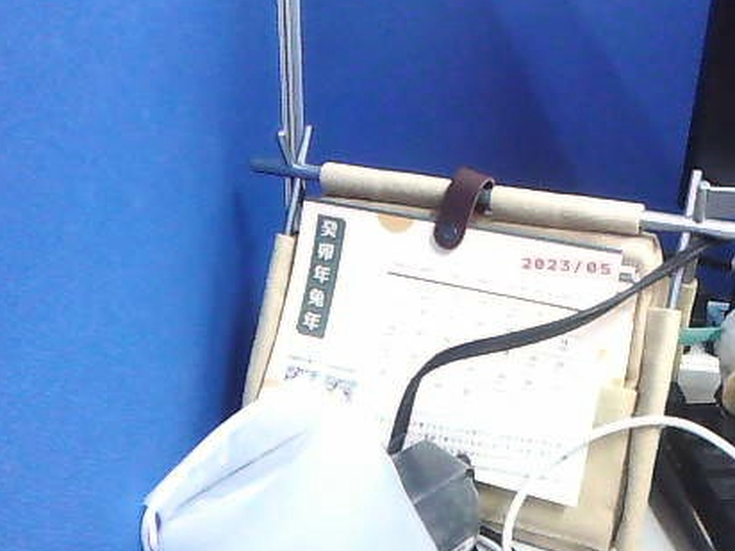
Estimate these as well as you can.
Relative to the camera, point (300, 222) sits at a depth of 16.5 inches.
Point (138, 234) appears at a camera distance of 12.8 inches.
Between point (248, 234) and point (709, 154), the greater distance from the camera belongs to point (248, 234).
Going straight from point (709, 154) to point (138, 234) covers 10.5 inches.
Point (220, 280) lies at roughly 16.7 inches from the camera.
